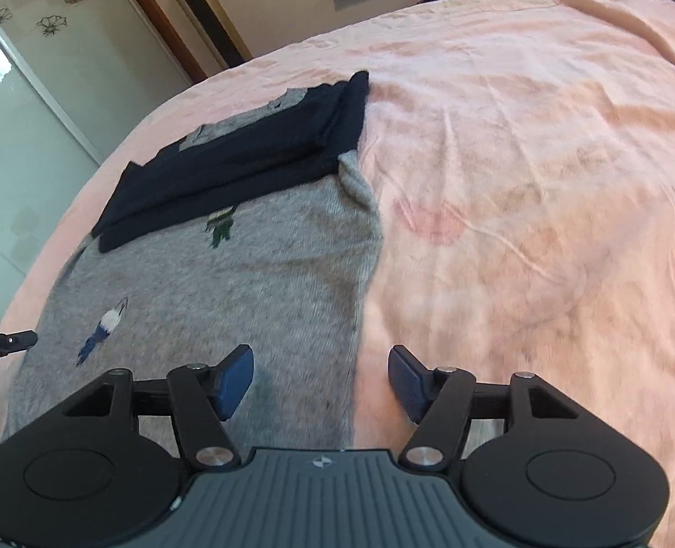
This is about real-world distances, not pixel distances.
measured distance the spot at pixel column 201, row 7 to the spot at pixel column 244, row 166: 1.177 m.
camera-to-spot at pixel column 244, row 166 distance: 0.316 m.
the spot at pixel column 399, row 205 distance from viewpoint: 0.220 m.
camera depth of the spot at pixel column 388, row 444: 0.137 m.
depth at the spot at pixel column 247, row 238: 0.260 m.
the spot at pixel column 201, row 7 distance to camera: 0.976 m.
